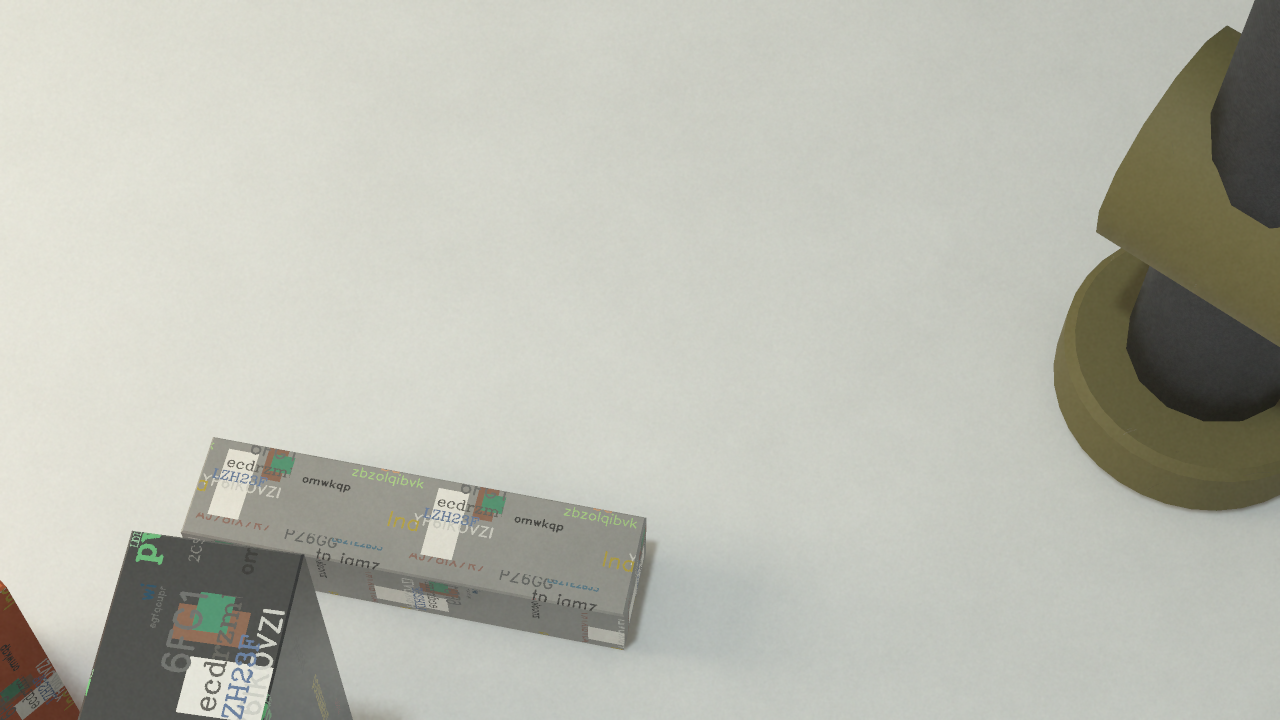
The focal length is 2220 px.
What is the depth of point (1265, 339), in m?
0.869
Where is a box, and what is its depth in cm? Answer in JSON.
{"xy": [428, 541], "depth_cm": 89.7}
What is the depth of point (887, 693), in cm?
90.4
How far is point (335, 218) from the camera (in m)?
1.017
